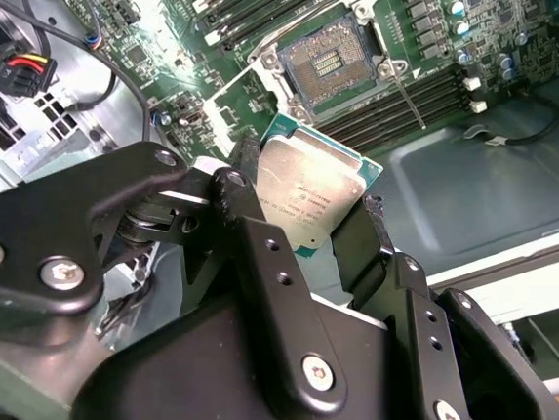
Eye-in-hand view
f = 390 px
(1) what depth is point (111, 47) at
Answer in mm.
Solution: 280
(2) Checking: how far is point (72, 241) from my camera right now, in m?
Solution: 0.067
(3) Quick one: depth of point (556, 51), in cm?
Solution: 27.6
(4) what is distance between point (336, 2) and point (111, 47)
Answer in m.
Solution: 0.165
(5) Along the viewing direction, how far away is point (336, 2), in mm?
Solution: 259
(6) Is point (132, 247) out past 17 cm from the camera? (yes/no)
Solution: No
